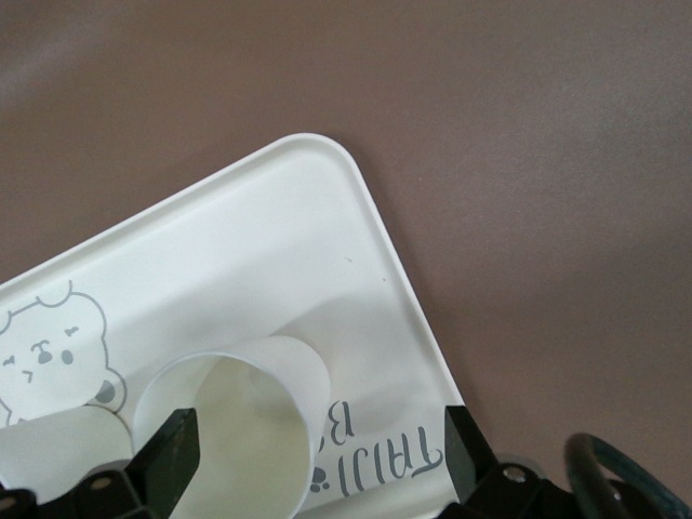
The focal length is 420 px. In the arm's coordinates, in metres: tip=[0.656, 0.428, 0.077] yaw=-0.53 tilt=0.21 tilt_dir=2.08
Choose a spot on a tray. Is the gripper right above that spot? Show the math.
Tray: pixel (273, 248)
Going straight down, the gripper lands at: (352, 366)
Offset right in the picture: about -0.045 m
Offset up in the picture: about 0.066 m
Picture right, in the arm's axes = (cos(yaw), sin(yaw)) = (cos(-0.53), sin(-0.53)) = (0.863, -0.506)
Picture up, in the arm's axes = (-sin(yaw), cos(yaw)) = (0.506, 0.863)
Move = offset right * picture right + offset up * picture up = -0.045 * (0.863, -0.506) + 0.066 * (0.506, 0.863) = (-0.005, 0.080) m
Goal = tip + move = (0.656, 0.428) + (-0.005, 0.080) = (0.651, 0.508) m
Distance to move = sqrt((-0.005)^2 + 0.080^2) = 0.080 m
Lined up (within 0.02 m)? 0.080 >= 0.02, so no
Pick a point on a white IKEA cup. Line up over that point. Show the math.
White IKEA cup: pixel (257, 394)
Going straight down, the gripper lands at: (352, 366)
Offset right in the picture: about -0.051 m
Offset up in the picture: about -0.015 m
Picture right, in the arm's axes = (cos(yaw), sin(yaw)) = (cos(-0.53), sin(-0.53)) = (0.863, -0.506)
Picture up, in the arm's axes = (-sin(yaw), cos(yaw)) = (0.506, 0.863)
Move = offset right * picture right + offset up * picture up = -0.051 * (0.863, -0.506) + (-0.015) * (0.506, 0.863) = (-0.052, 0.013) m
Goal = tip + move = (0.656, 0.428) + (-0.052, 0.013) = (0.604, 0.441) m
Distance to move = sqrt((-0.052)^2 + 0.013^2) = 0.054 m
Lined up to begin with (within 0.02 m)? 0.054 >= 0.02, so no
